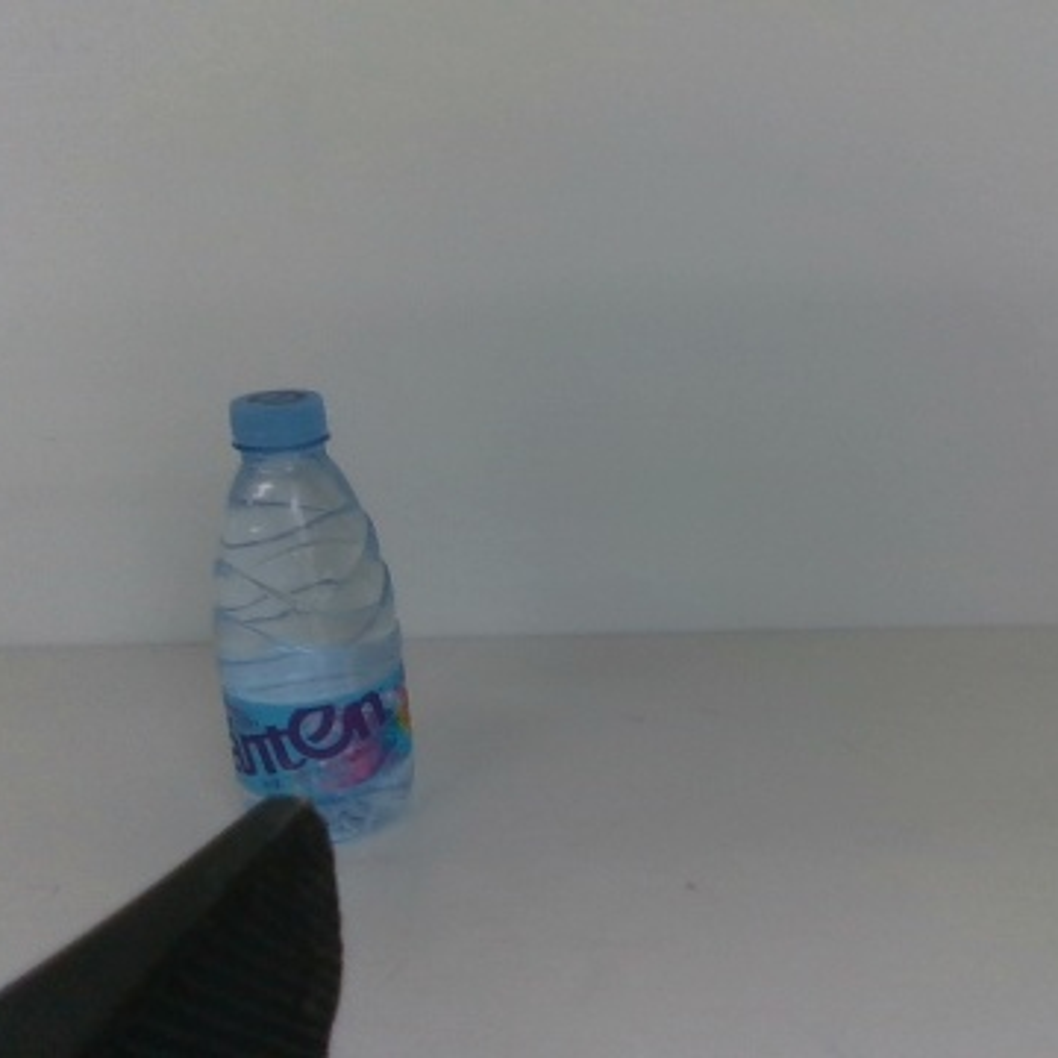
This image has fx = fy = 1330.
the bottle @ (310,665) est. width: 0.062 m
